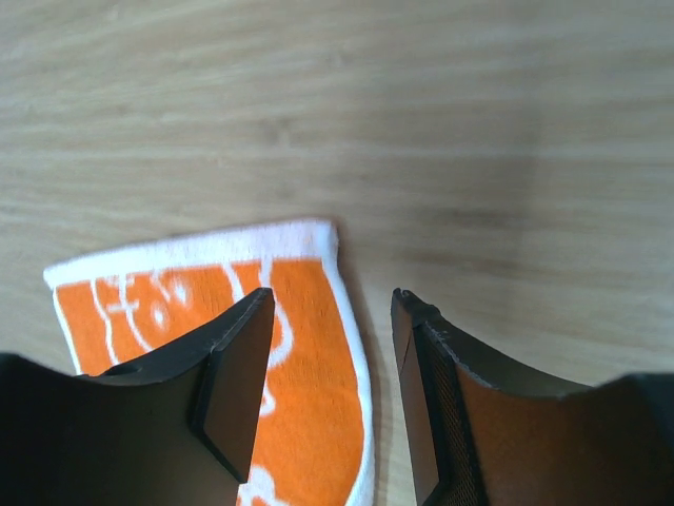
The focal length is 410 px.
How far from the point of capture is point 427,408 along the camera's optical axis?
10.0 cm

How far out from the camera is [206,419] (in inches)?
3.06

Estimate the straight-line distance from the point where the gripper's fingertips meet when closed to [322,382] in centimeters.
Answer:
5.6

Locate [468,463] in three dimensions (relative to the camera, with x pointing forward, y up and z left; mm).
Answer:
(68, -35, -22)

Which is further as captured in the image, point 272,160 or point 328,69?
point 272,160

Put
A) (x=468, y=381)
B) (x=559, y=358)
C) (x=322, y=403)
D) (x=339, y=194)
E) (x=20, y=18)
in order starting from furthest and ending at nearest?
(x=20, y=18), (x=322, y=403), (x=339, y=194), (x=559, y=358), (x=468, y=381)

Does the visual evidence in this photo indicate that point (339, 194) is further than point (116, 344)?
No

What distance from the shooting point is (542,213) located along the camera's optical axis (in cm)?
12.9

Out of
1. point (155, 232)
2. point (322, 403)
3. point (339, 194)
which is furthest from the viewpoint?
point (155, 232)

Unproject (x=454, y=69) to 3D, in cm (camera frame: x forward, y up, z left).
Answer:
(13.3, 5.9, -3.8)

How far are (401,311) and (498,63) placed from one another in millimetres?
84

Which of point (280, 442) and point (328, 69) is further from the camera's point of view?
point (280, 442)

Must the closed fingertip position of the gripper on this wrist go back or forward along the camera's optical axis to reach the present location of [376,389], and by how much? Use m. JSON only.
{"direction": "forward", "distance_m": 0.025}

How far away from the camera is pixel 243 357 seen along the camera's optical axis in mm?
106

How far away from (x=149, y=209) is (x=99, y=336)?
11.4 centimetres

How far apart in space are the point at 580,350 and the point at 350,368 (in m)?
0.088

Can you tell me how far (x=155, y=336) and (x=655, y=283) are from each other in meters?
0.241

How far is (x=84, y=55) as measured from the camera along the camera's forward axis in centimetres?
22.4

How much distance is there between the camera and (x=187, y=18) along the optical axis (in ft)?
0.600

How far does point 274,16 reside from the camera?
161mm

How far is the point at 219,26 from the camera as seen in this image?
0.175 meters

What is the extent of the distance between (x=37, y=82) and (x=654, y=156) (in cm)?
31.7

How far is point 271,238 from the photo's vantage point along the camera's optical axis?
7.29 inches

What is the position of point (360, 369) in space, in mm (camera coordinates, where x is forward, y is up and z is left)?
(174, -49, -9)

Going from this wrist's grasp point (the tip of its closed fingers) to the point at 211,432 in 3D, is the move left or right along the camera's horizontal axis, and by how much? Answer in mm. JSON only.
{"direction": "left", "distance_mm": 22}

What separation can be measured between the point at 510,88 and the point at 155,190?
0.578ft

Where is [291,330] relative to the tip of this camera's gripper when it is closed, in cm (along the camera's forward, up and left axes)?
(4.0, -1.8, 1.9)
